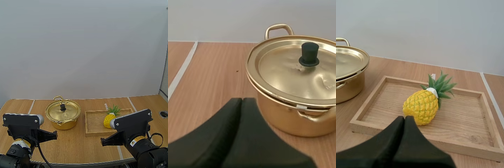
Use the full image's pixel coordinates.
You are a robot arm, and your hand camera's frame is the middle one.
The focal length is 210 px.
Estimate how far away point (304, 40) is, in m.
0.351
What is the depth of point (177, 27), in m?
0.476
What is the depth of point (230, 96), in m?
0.337
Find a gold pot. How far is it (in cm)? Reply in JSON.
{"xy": [307, 93], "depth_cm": 23.9}
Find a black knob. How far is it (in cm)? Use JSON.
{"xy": [308, 54], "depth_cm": 27.1}
